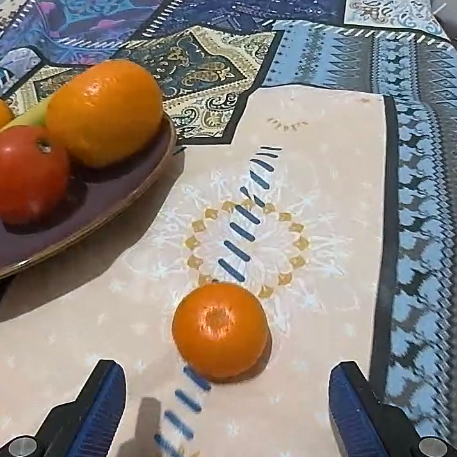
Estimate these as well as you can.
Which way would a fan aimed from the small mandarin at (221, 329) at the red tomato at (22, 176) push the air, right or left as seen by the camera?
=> left
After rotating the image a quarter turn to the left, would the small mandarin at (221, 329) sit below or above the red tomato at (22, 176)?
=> above
